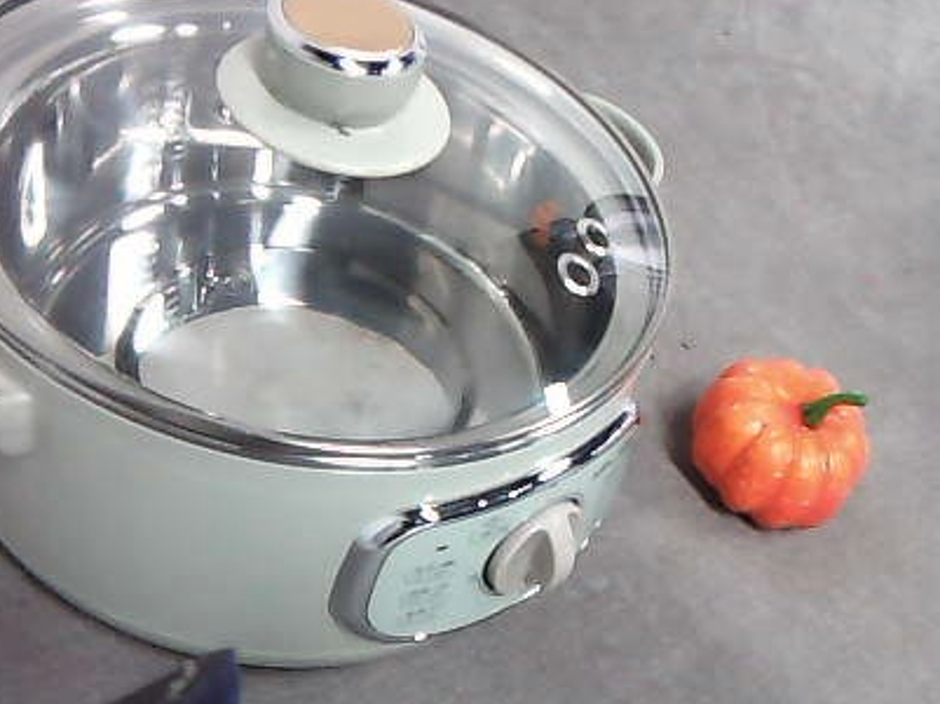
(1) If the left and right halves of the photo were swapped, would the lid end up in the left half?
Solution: no
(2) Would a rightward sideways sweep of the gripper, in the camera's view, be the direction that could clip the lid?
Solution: no
